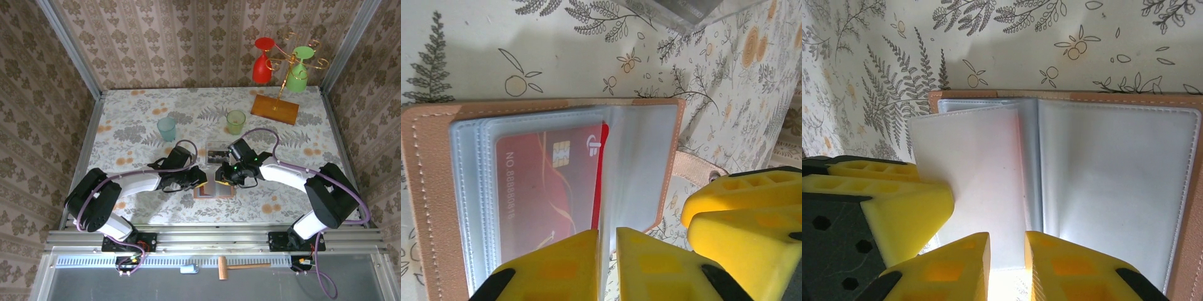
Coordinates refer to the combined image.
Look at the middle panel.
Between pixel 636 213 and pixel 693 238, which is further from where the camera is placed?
pixel 636 213

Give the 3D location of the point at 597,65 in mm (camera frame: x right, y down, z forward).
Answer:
(-3, -41, 116)

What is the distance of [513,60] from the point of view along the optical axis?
0.290ft

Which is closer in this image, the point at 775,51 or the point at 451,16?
the point at 451,16

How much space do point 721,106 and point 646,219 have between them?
0.144 meters

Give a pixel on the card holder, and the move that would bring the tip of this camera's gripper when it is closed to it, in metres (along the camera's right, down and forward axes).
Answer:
[435, 188], offset (-0.056, -0.022, -0.016)

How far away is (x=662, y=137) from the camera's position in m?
0.162

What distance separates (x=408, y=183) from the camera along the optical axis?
0.073 m

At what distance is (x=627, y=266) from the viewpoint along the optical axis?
0.063 m

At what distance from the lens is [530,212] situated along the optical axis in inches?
3.93

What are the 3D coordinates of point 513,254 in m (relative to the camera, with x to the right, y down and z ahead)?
(-0.037, 0.043, 0.101)

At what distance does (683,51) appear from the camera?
0.541 ft

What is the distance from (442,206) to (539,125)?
1.65 inches

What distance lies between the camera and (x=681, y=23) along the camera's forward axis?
145 mm

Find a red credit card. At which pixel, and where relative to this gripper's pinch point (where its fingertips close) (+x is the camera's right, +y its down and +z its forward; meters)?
(545, 188), offset (-0.026, -0.019, 0.008)

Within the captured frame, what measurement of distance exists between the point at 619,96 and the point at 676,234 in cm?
19.2

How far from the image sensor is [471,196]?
0.275 feet

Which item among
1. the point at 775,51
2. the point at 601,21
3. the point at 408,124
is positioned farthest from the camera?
the point at 775,51

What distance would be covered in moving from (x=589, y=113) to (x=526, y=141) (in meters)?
0.031
